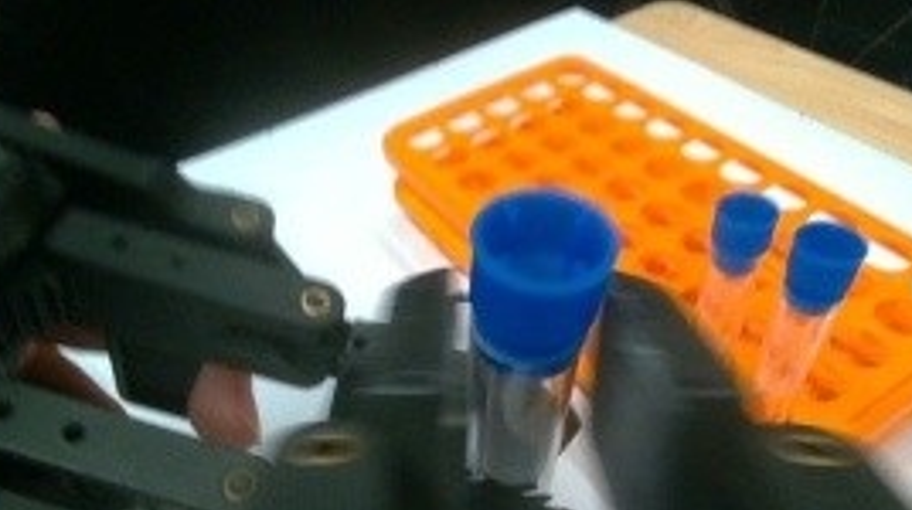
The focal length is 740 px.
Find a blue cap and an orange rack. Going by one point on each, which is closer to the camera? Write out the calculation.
Blue cap: at (832, 249), depth ~ 17.1 cm
Orange rack: at (559, 127), depth ~ 34.9 cm
Compare the depths: 17.1 < 34.9
Closer: blue cap
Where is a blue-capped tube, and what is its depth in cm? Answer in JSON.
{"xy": [576, 246], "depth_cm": 7.3}
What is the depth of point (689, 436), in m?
0.07
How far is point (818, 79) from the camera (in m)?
0.48
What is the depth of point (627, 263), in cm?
27.8
